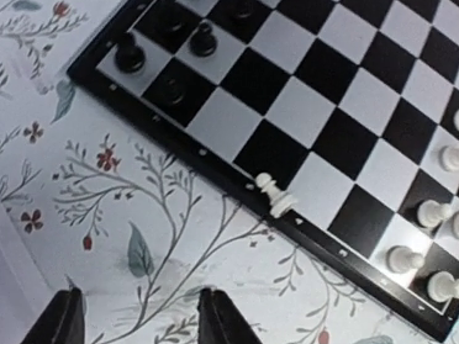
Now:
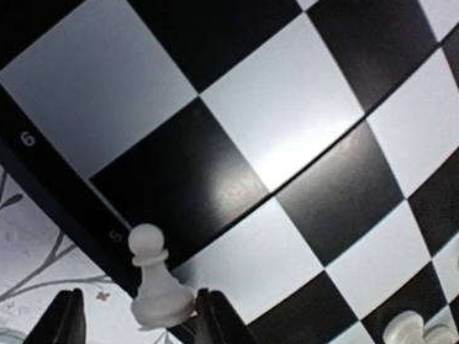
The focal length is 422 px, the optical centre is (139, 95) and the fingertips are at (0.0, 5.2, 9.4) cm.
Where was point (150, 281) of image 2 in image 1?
[272, 195]
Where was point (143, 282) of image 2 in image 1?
[269, 199]
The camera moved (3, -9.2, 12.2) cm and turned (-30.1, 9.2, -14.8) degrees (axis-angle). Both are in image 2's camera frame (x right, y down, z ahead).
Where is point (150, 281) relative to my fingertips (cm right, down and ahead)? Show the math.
Match in image 1: (272, 195)
Lens distortion: noticeable, but triangulation still works here
Without the rotation = (272, 195) rotated by (30.1, -9.2, 14.8) degrees = (200, -8)
Parallax in y = -8 - 281 = -289 px
Pixels from centre = -8 - 95 = -103 px
Depth = (focal length × move down - pixels from centre × move ahead) / parallax = (422 × (-9.2) - (-103) × 12.2) / (-289) = (-3882.4 - (-1256.6)) / (-289) = -2625.8 / (-289) = 9.1 cm
Right of the camera ≈ 0.3 cm
Down from the camera ≈ 4.3 cm
Offset = (right, down, depth) - fingertips = (0.3, 4.3, 9.1) - (0.0, 5.2, 9.4) = (0.3, -0.9, -0.3) cm
Would closing now pinch that exact spot? yes
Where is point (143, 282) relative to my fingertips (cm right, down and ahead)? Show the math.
Match in image 1: (269, 199)
Lens distortion: noticeable, but triangulation still works here
Without the rotation = (269, 199) rotated by (30.1, -9.2, 14.8) degrees = (196, -5)
Parallax in y = -5 - 282 = -287 px
Pixels from centre = -5 - 95 = -100 px
Depth = (focal length × move down - pixels from centre × move ahead) / parallax = (422 × (-9.2) - (-100) × 12.2) / (-287) = (-3882.4 - (-1220)) / (-287) = -2662.4 / (-287) = 9.3 cm
Right of the camera ≈ 0.1 cm
Down from the camera ≈ 4.4 cm
Offset = (right, down, depth) - fingertips = (0.1, 4.4, 9.3) - (0.0, 5.2, 9.4) = (0.1, -0.8, -0.1) cm
Would closing now pinch that exact spot? yes
